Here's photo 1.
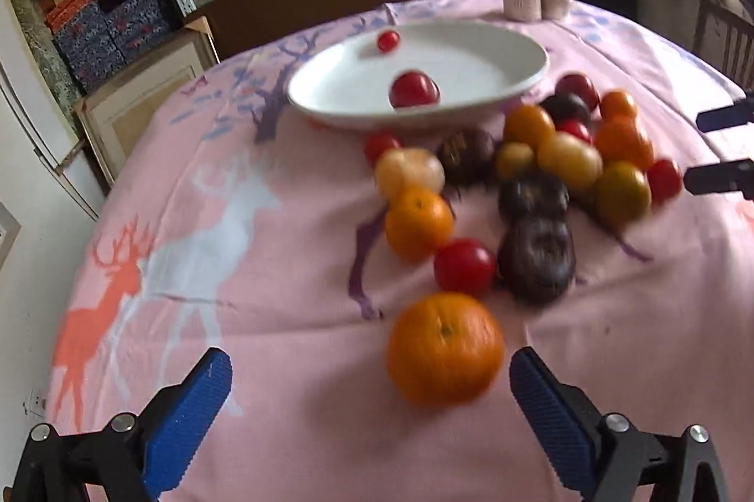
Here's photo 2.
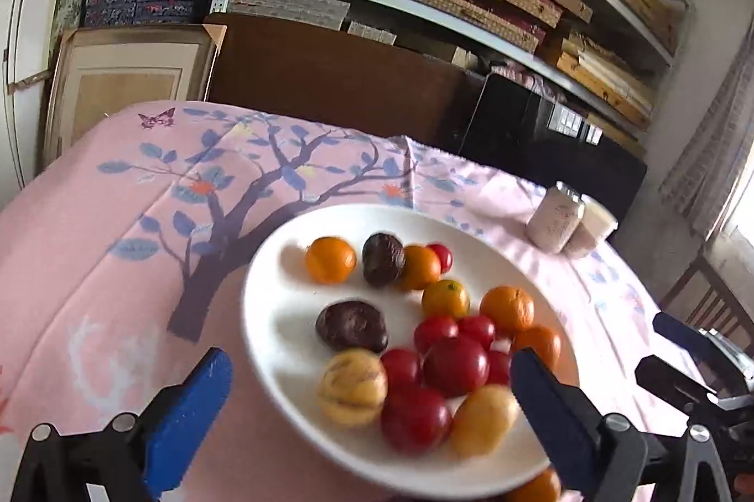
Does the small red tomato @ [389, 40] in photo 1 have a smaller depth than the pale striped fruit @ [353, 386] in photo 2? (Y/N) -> N
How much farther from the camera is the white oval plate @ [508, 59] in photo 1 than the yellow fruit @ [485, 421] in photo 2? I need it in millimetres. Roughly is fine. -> 133
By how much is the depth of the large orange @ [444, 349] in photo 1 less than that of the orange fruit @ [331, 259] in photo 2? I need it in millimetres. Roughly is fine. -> 127
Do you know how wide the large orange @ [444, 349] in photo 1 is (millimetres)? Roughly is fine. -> 45
